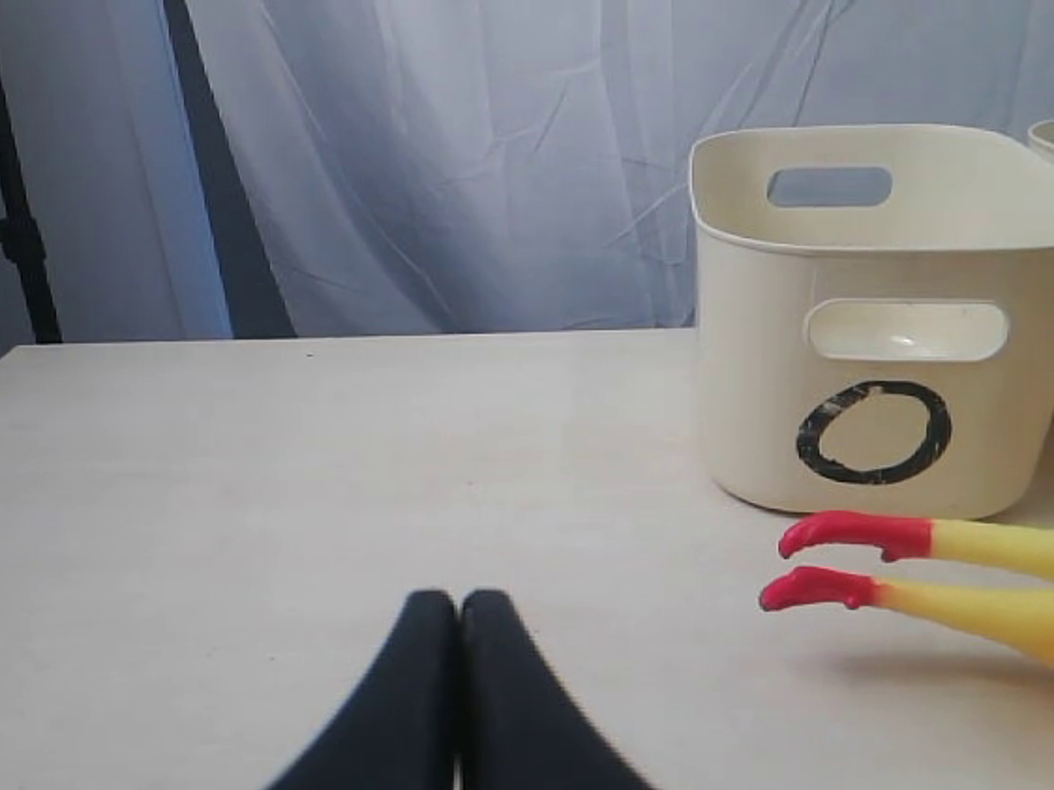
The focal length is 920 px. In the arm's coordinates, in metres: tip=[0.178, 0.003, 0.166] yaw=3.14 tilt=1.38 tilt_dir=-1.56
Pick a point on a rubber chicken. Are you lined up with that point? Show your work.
Rubber chicken: at (1013, 618)
Where the gripper would land if it went straight down: below the image
Error right in the image ≈ 0.201 m
Error up in the image ≈ 0.172 m
Image right, in the arm's axes = (cos(yaw), sin(yaw)) = (cos(3.14), sin(3.14)) = (-1.000, 0.002)
Image up, in the arm's axes = (-sin(yaw), cos(yaw)) = (-0.002, -1.000)
Move = error right × image right + error up × image up = 0.201 × (-1.000, 0.002) + 0.172 × (-0.002, -1.000) = (-0.201, -0.172) m
Target = tip + move = (0.178, 0.003) + (-0.201, -0.172) = (-0.023, -0.169) m
Length of the move = √((-0.201)² + (-0.172)²) = 0.265 m
Lined up (within 0.02 m)? 0.265 ≥ 0.02, so no
